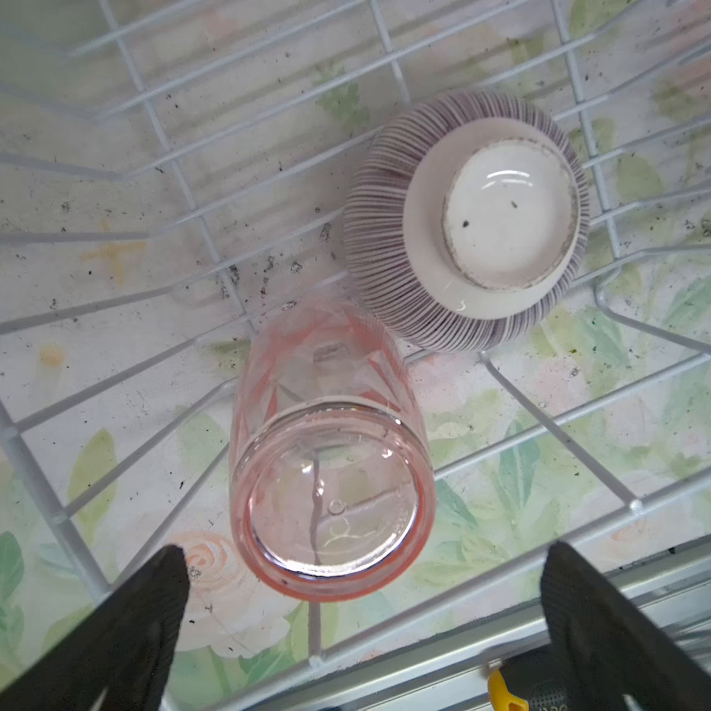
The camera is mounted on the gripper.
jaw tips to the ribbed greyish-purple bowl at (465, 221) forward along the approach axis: 0.081 m
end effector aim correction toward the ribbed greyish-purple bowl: 0.036 m to the right, 0.060 m up
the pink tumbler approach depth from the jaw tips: 0.026 m
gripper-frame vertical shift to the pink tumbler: 0.011 m up
